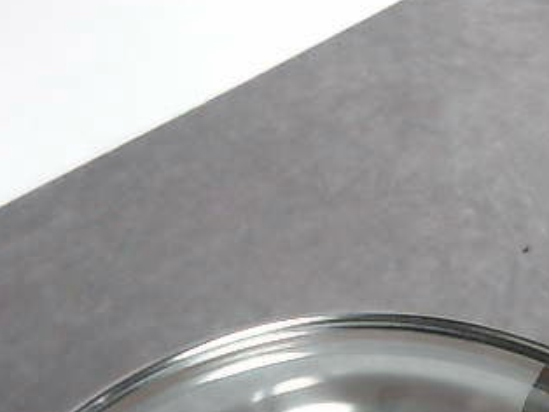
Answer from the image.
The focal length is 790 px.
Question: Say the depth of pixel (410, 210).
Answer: about 516 mm

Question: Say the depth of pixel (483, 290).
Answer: about 452 mm

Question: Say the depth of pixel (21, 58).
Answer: about 523 mm

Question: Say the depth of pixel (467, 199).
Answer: about 521 mm

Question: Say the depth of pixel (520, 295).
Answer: about 445 mm

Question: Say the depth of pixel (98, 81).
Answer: about 568 mm

